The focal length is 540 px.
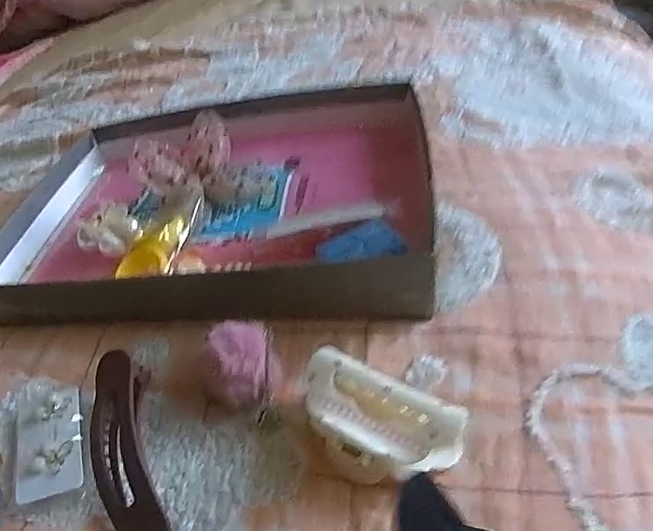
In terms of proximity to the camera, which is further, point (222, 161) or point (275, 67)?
point (275, 67)

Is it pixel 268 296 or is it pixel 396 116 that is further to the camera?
pixel 396 116

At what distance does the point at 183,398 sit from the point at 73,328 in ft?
0.324

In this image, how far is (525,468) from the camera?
0.674 ft

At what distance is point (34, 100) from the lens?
0.718 meters

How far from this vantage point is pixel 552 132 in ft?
1.310

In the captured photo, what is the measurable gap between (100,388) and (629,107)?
1.590ft

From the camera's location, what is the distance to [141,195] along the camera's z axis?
415 mm

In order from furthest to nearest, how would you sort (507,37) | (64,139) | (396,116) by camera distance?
(507,37), (64,139), (396,116)

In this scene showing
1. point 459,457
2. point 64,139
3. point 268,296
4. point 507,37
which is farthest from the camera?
point 507,37

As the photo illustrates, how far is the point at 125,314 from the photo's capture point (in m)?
0.294

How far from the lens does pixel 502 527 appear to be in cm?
18.8

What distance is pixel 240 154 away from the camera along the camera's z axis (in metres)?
0.432

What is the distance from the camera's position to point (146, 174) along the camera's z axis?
1.184ft

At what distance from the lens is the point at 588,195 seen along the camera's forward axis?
0.330 m

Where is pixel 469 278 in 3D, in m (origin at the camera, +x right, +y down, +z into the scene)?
(0.079, 0.006, 0.287)

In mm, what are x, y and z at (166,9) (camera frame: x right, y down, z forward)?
(-336, -609, 1110)

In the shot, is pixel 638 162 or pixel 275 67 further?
pixel 275 67

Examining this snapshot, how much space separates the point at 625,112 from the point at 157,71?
1.829ft

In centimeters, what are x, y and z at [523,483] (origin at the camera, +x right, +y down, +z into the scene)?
(8.7, 8.6, 20.1)

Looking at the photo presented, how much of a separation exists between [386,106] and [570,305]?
235 millimetres

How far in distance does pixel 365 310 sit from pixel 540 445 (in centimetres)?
11.1

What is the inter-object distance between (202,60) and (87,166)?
0.286 metres
